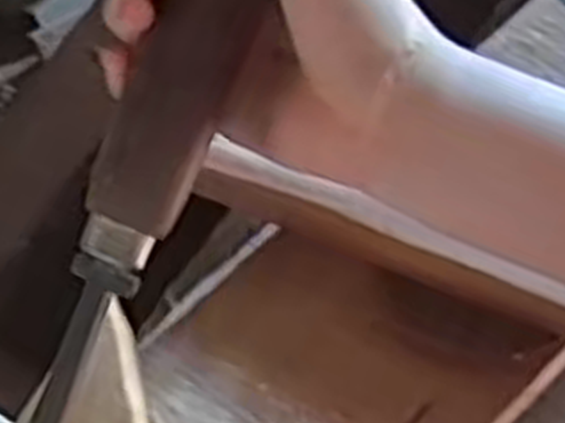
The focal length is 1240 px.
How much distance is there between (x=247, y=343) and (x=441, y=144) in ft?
0.697

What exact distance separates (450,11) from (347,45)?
930 mm

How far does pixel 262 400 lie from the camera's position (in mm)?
551

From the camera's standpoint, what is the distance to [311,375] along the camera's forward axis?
0.555m

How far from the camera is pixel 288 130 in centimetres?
38.8

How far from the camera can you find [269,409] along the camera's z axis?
54.8cm

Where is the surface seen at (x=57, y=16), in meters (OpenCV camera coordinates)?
(-0.182, -0.158, 1.014)

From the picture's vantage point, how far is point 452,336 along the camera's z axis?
55.3 centimetres

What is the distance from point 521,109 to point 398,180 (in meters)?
0.044

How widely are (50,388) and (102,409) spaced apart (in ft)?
0.062

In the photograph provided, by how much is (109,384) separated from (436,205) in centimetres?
13.3

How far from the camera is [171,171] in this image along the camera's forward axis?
38.7 cm

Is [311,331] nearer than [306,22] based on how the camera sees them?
No

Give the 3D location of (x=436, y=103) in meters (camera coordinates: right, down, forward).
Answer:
(0.046, -0.032, 0.371)

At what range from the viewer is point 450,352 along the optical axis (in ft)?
1.808

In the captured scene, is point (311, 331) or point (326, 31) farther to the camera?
point (311, 331)

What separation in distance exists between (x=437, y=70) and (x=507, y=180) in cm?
4.1

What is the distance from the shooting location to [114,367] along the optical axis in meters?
0.433

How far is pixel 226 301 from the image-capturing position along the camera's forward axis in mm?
570

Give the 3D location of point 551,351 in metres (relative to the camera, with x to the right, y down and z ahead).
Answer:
(0.120, 0.062, 0.548)
